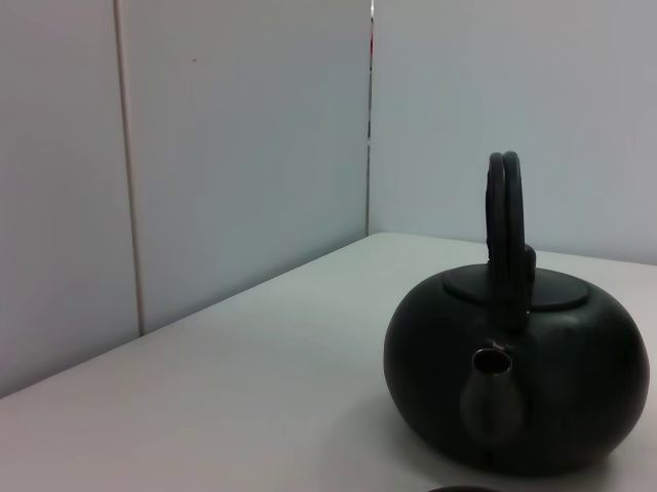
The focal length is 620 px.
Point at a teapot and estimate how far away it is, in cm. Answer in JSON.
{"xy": [475, 386], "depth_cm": 24.9}
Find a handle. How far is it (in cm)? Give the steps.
Location: (511, 267)
Edge pixels: (506, 154), (514, 332)
Apparent size = sqrt((514 - 506)^2 + (332 - 154)^2) = 178 px
Physical size ≈ 8.6 cm
Depth = focal length * physical size / apparent size = 620 * 8.6 / 178 = 30.0 cm
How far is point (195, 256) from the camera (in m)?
0.537
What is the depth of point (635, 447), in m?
0.337
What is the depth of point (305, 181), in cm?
67.4
